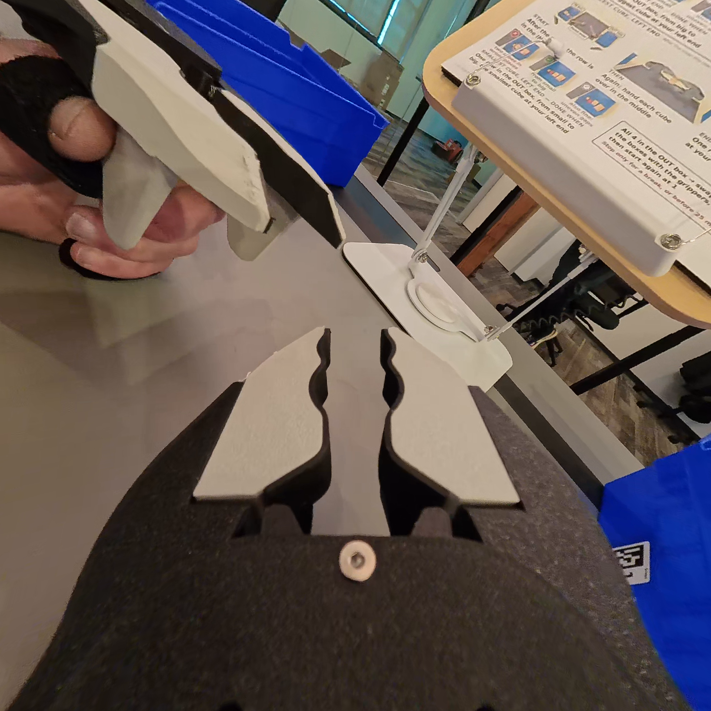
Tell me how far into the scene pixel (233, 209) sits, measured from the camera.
The picture puts pixel (233, 209) at a depth of 86mm.
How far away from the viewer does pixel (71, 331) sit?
The depth of pixel (71, 331) is 150mm.
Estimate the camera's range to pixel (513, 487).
Looking through the camera, pixel (513, 487) is about 65mm away.
